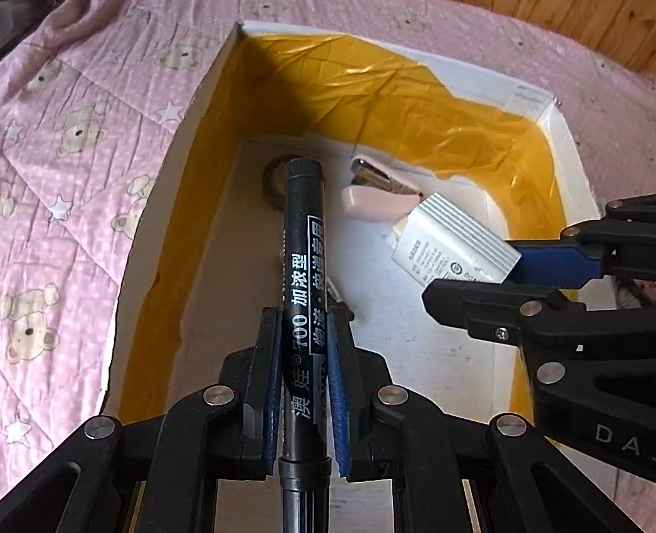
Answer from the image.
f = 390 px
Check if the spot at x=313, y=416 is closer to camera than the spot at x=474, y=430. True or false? False
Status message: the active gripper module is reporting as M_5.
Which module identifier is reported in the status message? The reported module identifier is M_5.
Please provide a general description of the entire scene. An open white box lined with yellowish-brown tape rests on a pink quilted fabric patterned with bears and stars. Black gripper jaws hold a dark marker over the box, while a second black gripper at the right is next to a white tube with a blue end. A pink stapler and a dark ring-shaped item are also inside the box.
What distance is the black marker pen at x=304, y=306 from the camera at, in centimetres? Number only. 12.3
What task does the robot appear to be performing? A gripper appears to be picking up an item from an open box or placing it inside.
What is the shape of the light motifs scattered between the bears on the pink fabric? Five-pointed stars
